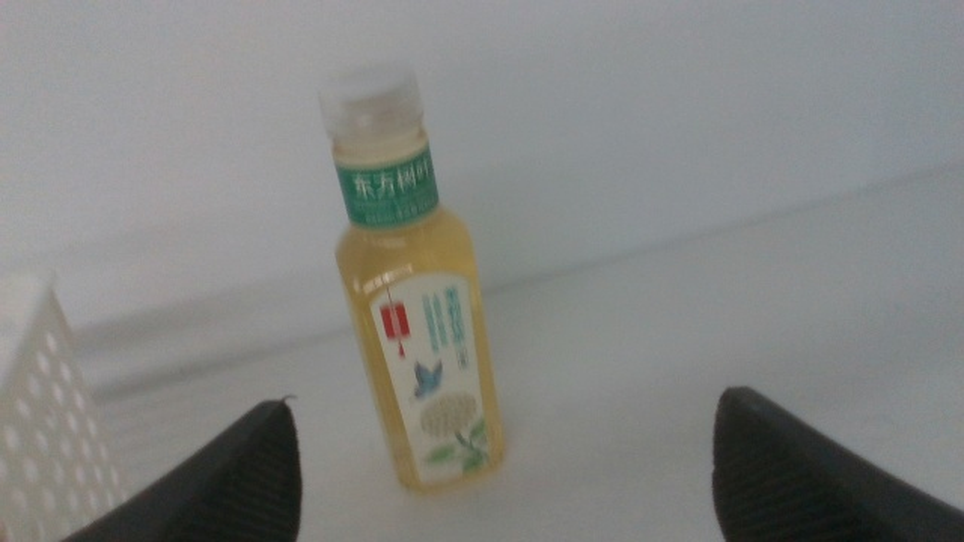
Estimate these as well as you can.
* **the bottle at 414,286 left-right relation to gripper:** left
* **fingers to the bottle at 414,286 forward along the tool axis:** 174 mm
